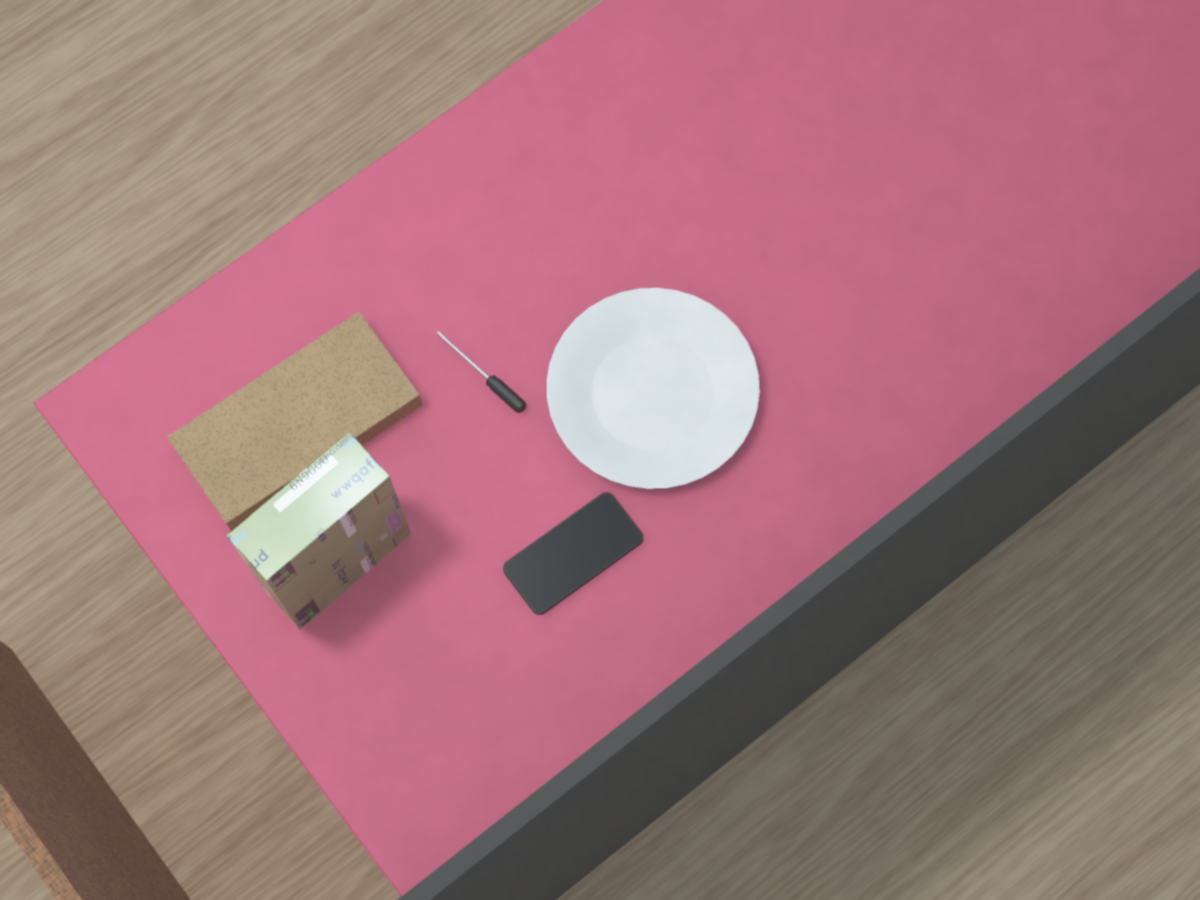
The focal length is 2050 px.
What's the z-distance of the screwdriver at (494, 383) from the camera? 233 centimetres
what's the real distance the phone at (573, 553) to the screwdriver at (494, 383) 22 centimetres
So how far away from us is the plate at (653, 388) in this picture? 234 centimetres
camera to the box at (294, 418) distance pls 230 centimetres
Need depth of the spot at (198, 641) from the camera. 293 centimetres
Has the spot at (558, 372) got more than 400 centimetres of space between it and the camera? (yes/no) no
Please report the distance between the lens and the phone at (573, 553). 227 centimetres
